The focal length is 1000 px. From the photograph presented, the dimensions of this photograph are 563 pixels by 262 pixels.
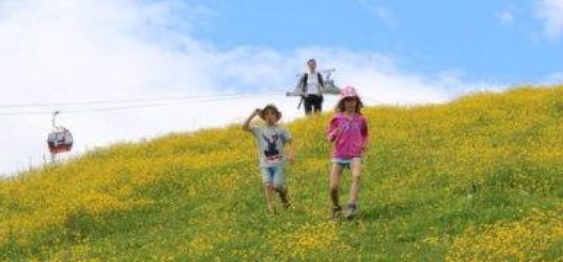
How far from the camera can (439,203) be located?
18.7m

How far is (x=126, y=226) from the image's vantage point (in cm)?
2244

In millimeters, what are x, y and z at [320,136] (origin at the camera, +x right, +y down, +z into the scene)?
(1146, 150, 29642)

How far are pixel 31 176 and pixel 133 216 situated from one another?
9146mm

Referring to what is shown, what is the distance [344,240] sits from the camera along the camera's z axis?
53.8ft

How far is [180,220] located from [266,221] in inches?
123

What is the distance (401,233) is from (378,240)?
2.10 ft

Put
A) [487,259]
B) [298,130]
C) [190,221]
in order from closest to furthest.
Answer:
[487,259] < [190,221] < [298,130]

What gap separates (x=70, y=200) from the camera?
978 inches

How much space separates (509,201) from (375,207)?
8.32 feet

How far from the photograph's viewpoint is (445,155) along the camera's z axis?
23.8 metres

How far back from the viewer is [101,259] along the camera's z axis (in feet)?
61.6

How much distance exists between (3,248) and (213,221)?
5028mm

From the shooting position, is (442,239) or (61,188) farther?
(61,188)

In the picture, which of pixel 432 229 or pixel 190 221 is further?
pixel 190 221

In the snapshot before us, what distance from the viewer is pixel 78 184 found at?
2736cm

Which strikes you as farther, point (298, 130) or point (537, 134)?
point (298, 130)

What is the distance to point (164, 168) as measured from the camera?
27.2m

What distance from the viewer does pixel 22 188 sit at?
28476 mm

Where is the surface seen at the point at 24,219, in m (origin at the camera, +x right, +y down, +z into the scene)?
(-6.11, 2.09, 24.23)

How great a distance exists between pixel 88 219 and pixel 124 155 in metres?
9.59

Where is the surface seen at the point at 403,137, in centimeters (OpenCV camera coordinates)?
(337, 18, 2760)

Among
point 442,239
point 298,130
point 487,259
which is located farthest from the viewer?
point 298,130
